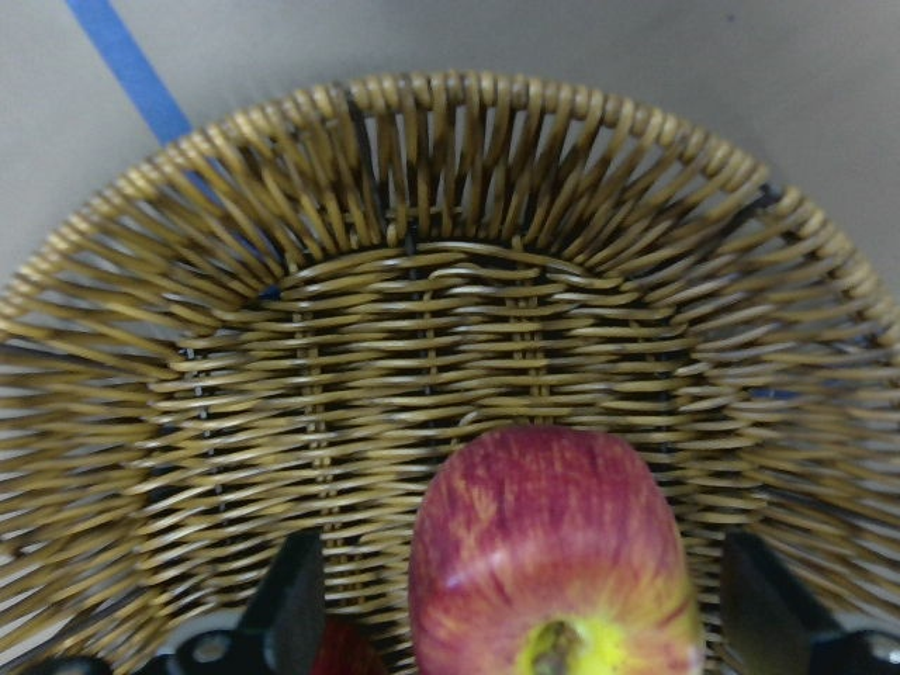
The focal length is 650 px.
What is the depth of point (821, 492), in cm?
16.8
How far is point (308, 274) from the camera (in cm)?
16.3
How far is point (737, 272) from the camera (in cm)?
15.4
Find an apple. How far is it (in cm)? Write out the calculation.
Location: (549, 540)
Opposite edges: (412, 550), (684, 550)
Span in the image = 684 − 412 = 272 px
True span ≈ 5.0 cm
Distance = focal length × true span ÷ span in the image = 650 × 5.0 ÷ 272 = 11.9 cm
